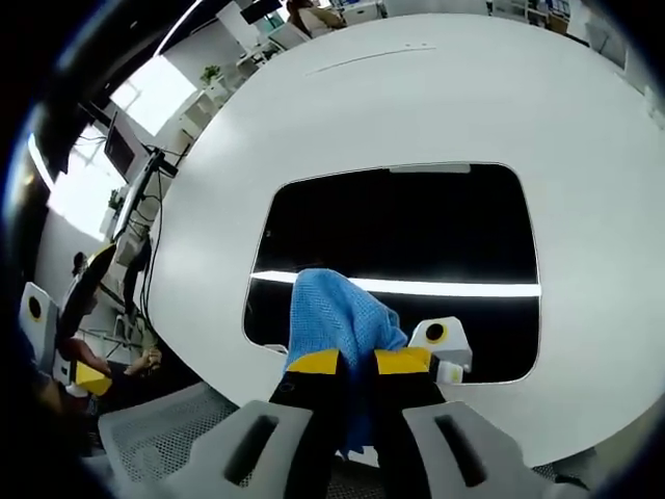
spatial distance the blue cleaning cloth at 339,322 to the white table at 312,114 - 28.5cm.
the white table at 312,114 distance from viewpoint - 26.7cm.
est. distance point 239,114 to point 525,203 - 57.5cm.
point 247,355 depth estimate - 16.7cm.
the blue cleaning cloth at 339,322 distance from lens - 11.2cm.
